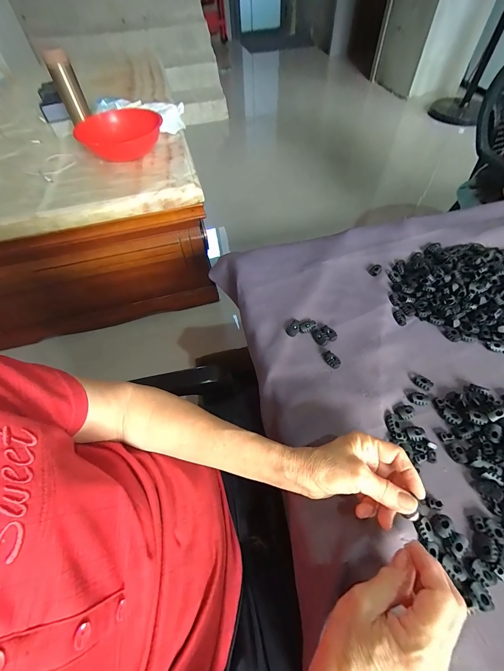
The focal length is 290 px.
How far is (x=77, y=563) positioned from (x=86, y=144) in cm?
109.9

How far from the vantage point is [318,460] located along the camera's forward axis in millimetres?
275

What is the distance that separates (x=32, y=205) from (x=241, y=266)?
0.69 metres

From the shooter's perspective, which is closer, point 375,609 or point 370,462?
point 375,609

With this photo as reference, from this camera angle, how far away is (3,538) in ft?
0.54

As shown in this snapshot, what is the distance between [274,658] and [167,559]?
176 millimetres

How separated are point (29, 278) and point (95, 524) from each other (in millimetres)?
942

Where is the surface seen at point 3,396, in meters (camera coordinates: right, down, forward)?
(-0.178, 0.044, 0.206)

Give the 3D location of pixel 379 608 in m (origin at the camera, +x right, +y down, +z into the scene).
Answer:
(0.096, 0.206, 0.217)

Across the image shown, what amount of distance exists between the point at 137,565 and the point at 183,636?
0.08 metres

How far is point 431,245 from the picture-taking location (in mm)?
542

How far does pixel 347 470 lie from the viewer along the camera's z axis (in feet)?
0.87

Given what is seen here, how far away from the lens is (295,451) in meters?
0.29

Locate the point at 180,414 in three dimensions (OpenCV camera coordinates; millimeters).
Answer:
(-80, 90, 325)

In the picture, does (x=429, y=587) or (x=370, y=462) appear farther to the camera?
(x=370, y=462)

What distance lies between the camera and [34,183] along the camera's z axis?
2.821 ft

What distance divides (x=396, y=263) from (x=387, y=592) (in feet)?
1.52

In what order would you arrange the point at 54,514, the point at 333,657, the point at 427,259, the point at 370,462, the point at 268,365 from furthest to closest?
the point at 427,259
the point at 268,365
the point at 370,462
the point at 333,657
the point at 54,514

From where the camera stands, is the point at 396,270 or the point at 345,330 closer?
the point at 345,330

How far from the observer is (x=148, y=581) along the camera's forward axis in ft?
0.81

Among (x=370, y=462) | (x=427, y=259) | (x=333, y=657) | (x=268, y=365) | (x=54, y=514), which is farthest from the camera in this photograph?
(x=427, y=259)

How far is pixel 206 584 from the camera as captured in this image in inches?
11.16

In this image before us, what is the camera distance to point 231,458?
0.31 meters
